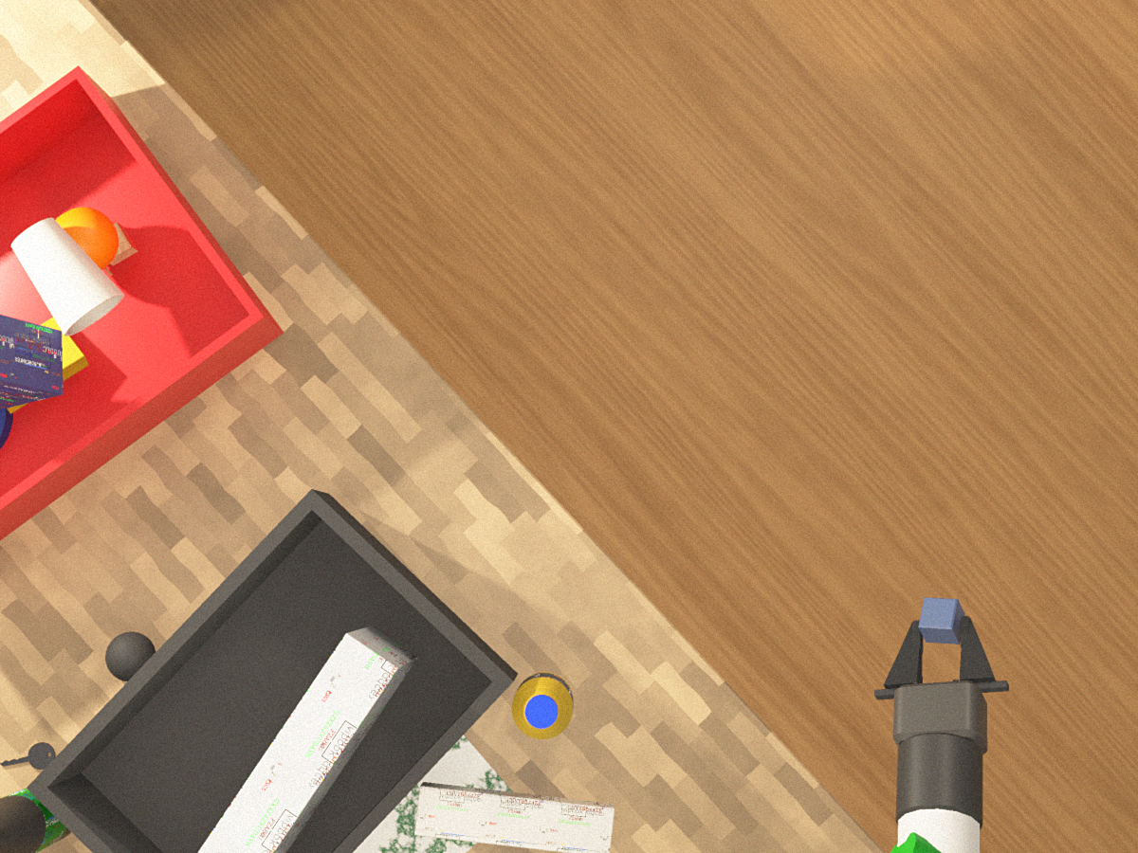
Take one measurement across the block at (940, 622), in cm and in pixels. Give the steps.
Real span: about 3.9 cm
Endpoints: (939, 643), (943, 598)
Span in pixels = sqrt((943 - 939)^2 + (643 - 598)^2) = 45 px
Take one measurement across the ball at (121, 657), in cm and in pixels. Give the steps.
Real span: about 4.6 cm
Endpoints: (109, 670), (144, 635)
Span in pixels = sqrt((144 - 109)^2 + (670 - 635)^2) = 49 px
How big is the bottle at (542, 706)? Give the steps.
Real span: about 6.2 cm
Endpoints: (542, 672), (542, 738)
Span in pixels = 738 - 672 = 66 px
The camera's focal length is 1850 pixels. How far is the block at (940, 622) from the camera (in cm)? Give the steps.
Distance from the camera = focal length * real span / span in pixels = 1850 * 3.9 / 45 = 160.3 cm
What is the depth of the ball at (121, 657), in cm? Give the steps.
Distance from the camera = focal length * real span / span in pixels = 1850 * 4.6 / 49 = 173.7 cm
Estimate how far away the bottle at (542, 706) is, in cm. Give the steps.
Distance from the camera = focal length * real span / span in pixels = 1850 * 6.2 / 66 = 173.8 cm
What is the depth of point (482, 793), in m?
1.781
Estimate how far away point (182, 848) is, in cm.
181.4
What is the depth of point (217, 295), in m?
1.853
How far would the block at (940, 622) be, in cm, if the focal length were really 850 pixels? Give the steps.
Distance from the camera = focal length * real span / span in pixels = 850 * 3.9 / 45 = 73.7 cm
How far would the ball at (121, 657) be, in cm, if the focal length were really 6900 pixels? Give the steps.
Distance from the camera = focal length * real span / span in pixels = 6900 * 4.6 / 49 = 647.8 cm
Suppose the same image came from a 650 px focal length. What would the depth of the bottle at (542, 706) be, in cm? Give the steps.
Distance from the camera = focal length * real span / span in pixels = 650 * 6.2 / 66 = 61.1 cm
